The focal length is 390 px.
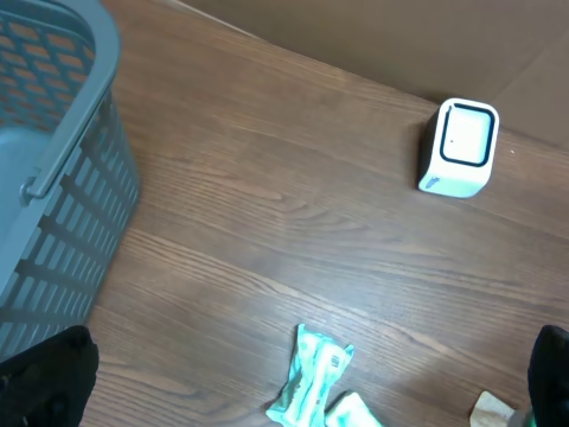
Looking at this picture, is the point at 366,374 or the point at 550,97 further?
the point at 550,97

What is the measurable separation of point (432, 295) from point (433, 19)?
0.384 m

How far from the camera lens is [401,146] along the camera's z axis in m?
0.616

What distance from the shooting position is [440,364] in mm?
513

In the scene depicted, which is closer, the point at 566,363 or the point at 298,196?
the point at 566,363

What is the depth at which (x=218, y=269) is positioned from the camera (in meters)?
0.528

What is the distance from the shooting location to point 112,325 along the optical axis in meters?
0.493

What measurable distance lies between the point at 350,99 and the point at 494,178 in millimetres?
268

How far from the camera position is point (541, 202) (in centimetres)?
60.9

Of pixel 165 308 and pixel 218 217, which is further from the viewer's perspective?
pixel 218 217

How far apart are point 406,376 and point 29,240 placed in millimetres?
459

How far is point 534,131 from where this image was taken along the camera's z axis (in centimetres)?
63.5

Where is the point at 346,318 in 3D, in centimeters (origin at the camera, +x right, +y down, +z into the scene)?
(8.5, 14.3, 52.2)

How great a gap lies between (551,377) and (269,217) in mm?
481

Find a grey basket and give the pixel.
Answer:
(17, 178)

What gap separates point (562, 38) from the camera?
1.579ft

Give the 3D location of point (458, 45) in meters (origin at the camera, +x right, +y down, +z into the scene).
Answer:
(0.249, -0.240, 0.544)

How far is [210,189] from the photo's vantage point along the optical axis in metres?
0.563
